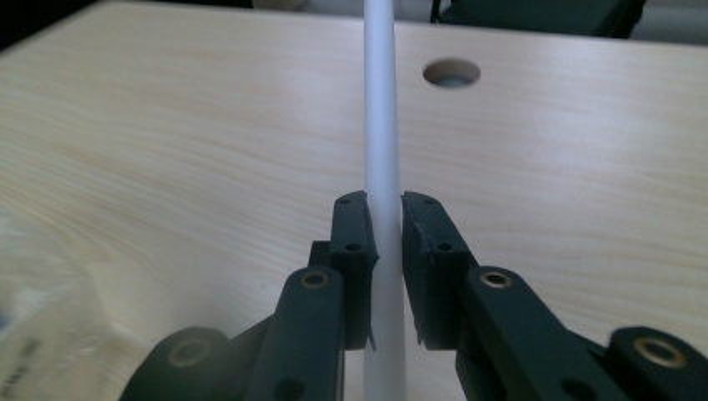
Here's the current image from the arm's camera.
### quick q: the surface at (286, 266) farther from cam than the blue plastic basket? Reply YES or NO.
Not found

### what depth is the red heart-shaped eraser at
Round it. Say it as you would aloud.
Can't see any red heart-shaped eraser

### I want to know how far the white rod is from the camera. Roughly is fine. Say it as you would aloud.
One hundred twenty millimetres

